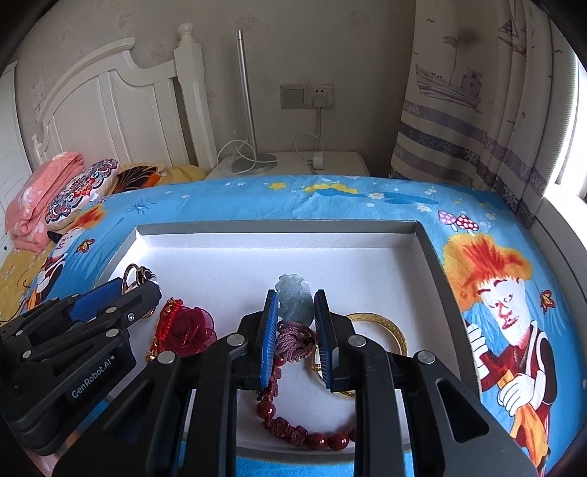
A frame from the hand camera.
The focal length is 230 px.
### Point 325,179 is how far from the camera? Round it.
Point 325,179 sits about 30 centimeters away.

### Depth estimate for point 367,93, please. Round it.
Somewhere near 61 centimeters.

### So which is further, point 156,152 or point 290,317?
Point 156,152 sits farther back.

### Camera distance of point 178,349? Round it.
The camera is 12 centimeters from point 178,349.

